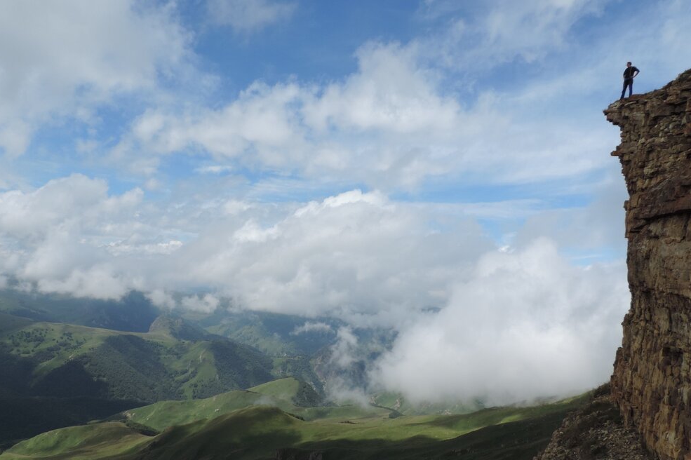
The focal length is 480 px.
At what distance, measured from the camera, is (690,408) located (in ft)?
76.6

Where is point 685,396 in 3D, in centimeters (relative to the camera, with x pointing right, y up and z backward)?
(1711, -841, -2401)

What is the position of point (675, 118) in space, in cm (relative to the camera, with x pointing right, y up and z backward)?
(1882, 633, -2778)

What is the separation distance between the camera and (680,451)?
2321 cm

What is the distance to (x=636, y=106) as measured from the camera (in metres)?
30.5

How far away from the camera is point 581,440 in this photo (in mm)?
32253

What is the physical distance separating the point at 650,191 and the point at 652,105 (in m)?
5.29

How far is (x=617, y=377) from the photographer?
34.4 m

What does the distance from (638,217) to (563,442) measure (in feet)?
54.4

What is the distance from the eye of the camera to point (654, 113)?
29061 mm

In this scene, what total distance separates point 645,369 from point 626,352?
447 centimetres

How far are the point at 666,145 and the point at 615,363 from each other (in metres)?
16.8

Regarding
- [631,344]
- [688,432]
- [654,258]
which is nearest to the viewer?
[688,432]

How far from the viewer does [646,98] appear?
98.2 ft

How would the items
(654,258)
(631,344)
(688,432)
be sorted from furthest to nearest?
(631,344) > (654,258) > (688,432)

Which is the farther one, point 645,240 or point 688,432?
point 645,240

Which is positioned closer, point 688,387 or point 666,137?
point 688,387

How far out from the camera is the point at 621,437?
2996 cm

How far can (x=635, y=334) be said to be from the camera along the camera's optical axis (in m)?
31.8

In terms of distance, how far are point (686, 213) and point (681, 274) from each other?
3177 millimetres

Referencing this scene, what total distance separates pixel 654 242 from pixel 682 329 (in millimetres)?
5473

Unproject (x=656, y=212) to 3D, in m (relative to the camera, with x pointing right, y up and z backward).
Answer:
(17.53, 0.96, -27.17)
